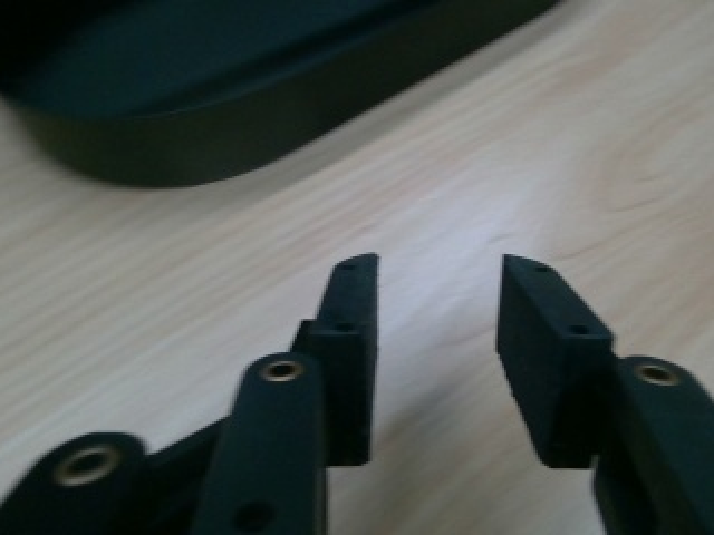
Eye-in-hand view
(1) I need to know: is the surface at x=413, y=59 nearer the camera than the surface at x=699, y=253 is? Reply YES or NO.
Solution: NO
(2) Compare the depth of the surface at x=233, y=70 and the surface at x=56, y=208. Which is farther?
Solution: the surface at x=233, y=70
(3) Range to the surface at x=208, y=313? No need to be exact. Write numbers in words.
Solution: one hundred forty-seven millimetres
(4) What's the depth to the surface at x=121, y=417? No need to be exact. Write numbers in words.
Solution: one hundred thirty-one millimetres
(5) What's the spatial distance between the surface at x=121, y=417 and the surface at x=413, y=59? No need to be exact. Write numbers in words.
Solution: one hundred fifty-nine millimetres
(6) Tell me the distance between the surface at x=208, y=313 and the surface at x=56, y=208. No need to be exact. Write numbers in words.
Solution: seventy-five millimetres
